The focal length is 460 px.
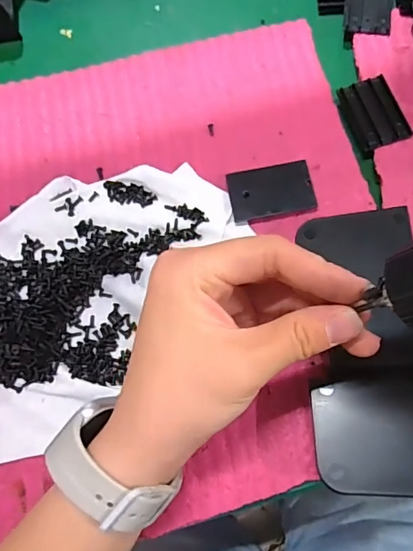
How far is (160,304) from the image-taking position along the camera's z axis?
19.2 centimetres

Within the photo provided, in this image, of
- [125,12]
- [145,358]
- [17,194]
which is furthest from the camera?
[125,12]

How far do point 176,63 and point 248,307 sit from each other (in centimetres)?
22.7

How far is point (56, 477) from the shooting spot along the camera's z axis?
20.4 centimetres

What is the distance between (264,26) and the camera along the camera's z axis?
0.37 m

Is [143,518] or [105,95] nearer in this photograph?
[143,518]

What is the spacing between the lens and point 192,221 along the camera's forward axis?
0.31m

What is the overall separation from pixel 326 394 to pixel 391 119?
0.645ft

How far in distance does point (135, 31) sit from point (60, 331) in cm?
25.1

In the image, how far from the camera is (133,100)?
35.8cm

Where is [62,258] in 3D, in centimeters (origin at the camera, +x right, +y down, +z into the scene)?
(-9.2, -1.0, 31.4)

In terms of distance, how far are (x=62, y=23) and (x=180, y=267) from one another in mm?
306

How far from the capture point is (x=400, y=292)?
0.16 metres

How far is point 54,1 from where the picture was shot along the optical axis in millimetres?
409

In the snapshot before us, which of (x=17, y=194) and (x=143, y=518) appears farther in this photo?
(x=17, y=194)

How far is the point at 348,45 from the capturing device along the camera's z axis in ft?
1.16

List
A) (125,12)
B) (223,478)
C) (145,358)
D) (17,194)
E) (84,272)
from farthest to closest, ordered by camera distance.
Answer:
1. (125,12)
2. (17,194)
3. (84,272)
4. (223,478)
5. (145,358)

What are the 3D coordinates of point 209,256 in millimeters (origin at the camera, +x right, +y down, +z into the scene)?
(2, -7, 189)

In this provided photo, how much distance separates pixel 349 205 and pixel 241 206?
0.07 meters

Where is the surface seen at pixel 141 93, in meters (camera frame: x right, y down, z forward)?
(-0.046, -0.134, 0.359)

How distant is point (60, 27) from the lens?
0.40 m

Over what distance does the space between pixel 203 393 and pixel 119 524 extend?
69mm

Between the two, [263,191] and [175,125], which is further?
[175,125]
